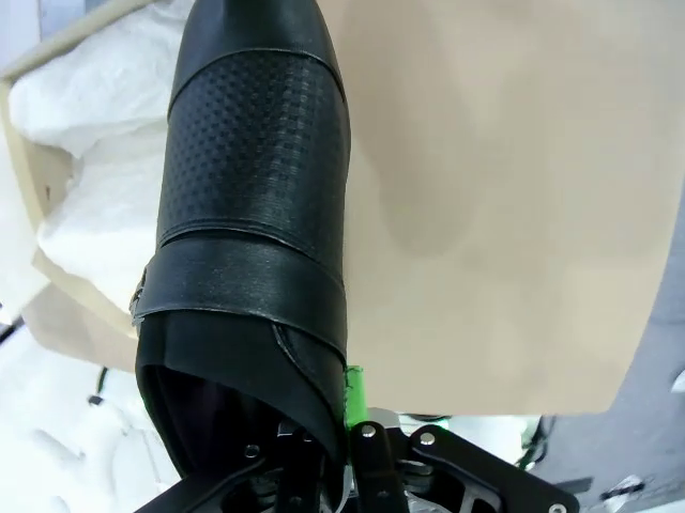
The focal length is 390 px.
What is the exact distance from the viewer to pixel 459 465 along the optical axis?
0.085 meters

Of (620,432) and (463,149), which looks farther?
(620,432)

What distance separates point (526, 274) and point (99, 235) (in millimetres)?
443

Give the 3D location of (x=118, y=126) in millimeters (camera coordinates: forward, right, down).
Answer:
(310, -212, -133)

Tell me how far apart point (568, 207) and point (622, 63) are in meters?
0.157

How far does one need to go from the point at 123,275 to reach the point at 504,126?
1.438ft

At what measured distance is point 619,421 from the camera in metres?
1.599

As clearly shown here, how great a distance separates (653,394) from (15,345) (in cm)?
309.7

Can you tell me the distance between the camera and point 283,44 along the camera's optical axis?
10.9 centimetres

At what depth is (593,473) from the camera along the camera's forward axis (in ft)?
6.019

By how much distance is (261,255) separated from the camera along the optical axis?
9.6cm

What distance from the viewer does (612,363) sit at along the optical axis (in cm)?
41.0

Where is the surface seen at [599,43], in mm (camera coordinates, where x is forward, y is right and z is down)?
(252, 233, -201)

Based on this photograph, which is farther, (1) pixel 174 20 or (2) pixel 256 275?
(1) pixel 174 20

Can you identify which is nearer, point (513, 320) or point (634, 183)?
point (634, 183)

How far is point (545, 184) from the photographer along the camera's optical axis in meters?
0.332

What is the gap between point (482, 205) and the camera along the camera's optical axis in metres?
0.359
